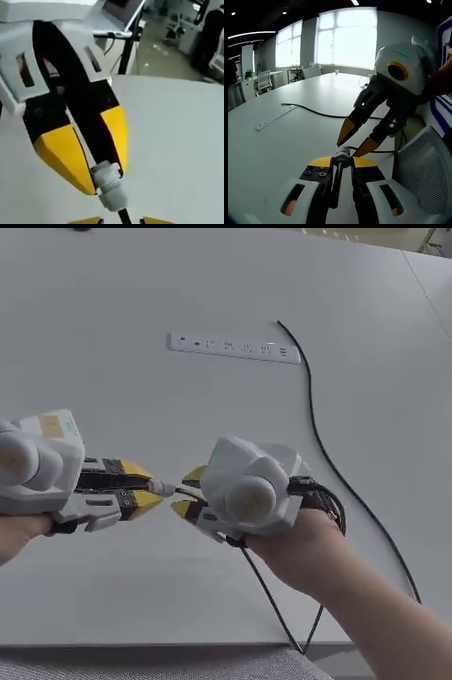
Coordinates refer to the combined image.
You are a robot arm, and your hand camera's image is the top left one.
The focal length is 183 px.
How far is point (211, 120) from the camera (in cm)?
53.2
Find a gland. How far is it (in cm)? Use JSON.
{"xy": [111, 194], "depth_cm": 10.8}
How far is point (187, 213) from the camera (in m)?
0.286
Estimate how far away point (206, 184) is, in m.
0.341
